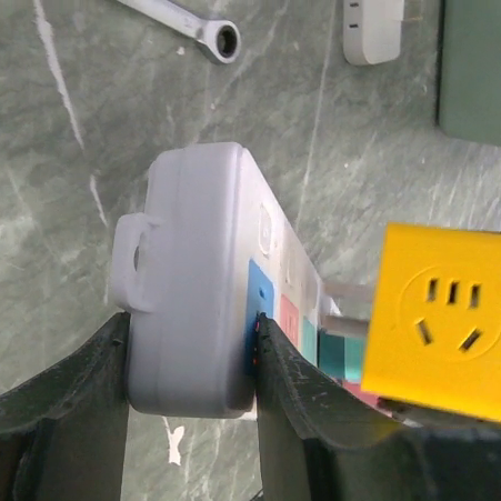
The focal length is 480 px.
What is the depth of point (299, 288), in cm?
20.4
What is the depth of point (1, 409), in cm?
7.8
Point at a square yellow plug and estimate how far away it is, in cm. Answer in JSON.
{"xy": [476, 302], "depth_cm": 15.1}
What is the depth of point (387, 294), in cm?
16.0
